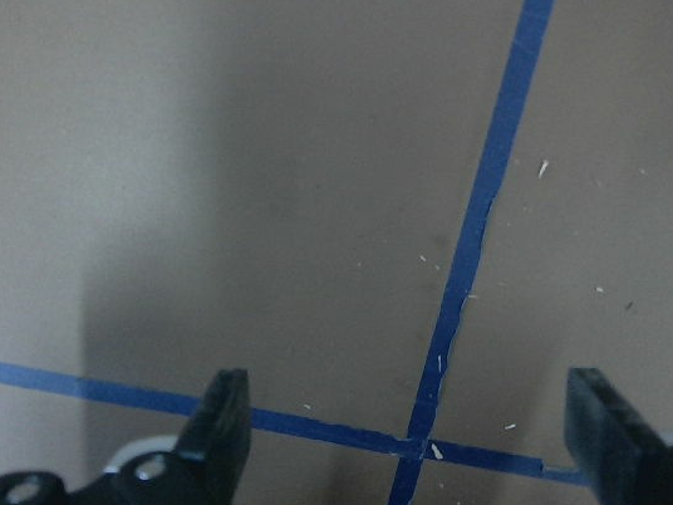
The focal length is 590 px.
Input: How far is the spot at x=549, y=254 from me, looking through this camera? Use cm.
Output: 21.6 centimeters.
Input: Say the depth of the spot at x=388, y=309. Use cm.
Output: 22.7 centimeters.
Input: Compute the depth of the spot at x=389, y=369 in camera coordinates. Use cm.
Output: 23.5 centimeters.
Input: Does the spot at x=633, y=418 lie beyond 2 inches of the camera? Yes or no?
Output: Yes.
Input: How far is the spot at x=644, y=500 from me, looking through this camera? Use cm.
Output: 8.0 centimeters.
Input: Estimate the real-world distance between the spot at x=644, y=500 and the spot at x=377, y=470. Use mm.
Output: 183 millimeters.
